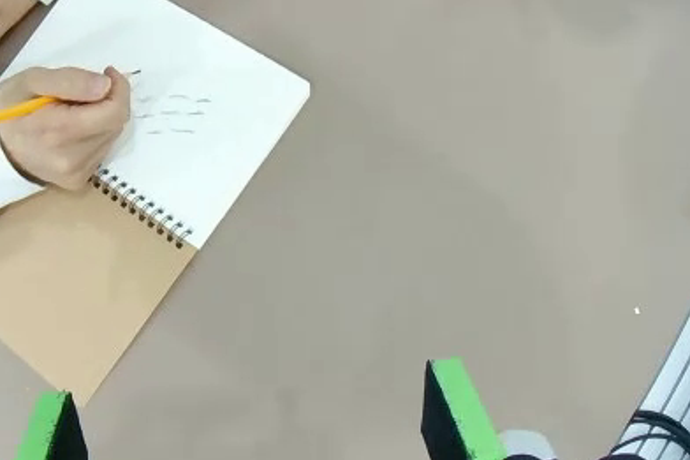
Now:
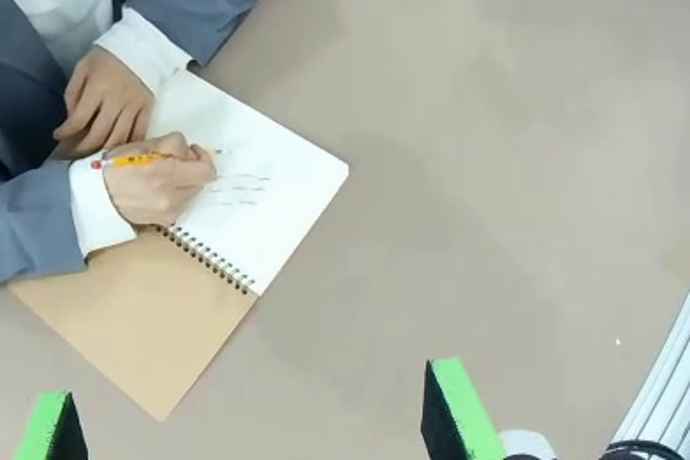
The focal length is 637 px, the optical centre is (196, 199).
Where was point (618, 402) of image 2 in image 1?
[633, 381]
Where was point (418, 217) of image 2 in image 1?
[396, 150]
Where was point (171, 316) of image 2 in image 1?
[88, 276]
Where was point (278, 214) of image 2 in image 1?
[220, 145]
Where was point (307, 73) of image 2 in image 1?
out of view
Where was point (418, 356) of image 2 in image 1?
[396, 326]
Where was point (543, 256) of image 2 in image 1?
[550, 202]
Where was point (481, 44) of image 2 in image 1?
out of view
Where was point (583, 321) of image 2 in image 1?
[596, 283]
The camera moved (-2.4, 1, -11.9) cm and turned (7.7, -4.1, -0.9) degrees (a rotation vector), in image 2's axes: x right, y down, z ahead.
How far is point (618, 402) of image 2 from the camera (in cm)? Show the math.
In image 1: (633, 381)
Lens distortion: too large to triangulate
Depth by eye ≈ 45.1 cm
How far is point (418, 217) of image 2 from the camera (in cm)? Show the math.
In image 1: (396, 150)
Lens distortion: too large to triangulate
Depth by eye ≈ 54.0 cm
